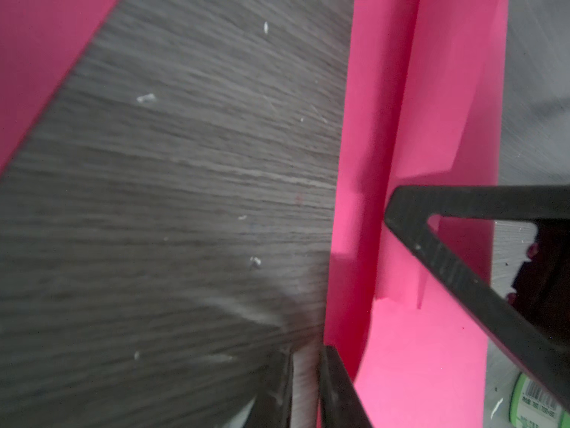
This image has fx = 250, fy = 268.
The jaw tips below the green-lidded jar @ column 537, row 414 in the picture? No.
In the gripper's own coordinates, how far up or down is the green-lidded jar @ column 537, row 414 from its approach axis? It's 22.5 cm down.
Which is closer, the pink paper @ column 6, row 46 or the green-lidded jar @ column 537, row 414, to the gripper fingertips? Closer one's the pink paper.
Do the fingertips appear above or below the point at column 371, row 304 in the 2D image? The fingertips appear below the point at column 371, row 304 in the 2D image.
